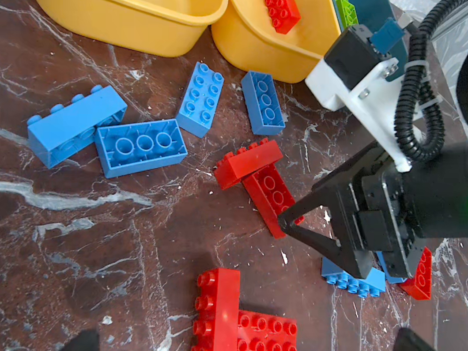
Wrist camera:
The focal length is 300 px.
Seen from the camera, is the motion right or left when the hand shifts sideways from where the on-edge blue lego @ x=195, y=117 is to where the red lego @ x=283, y=10 is?
A: right
B: left
Answer: A: right
Relative to the gripper in the camera image, which side does the red lego @ x=283, y=10 occupy, right or left?
A: right
B: left
Answer: A: right
Swiping the on-edge blue lego @ x=195, y=117 away from the gripper: left or right, from the camera's view?
A: left
B: right
Answer: A: left
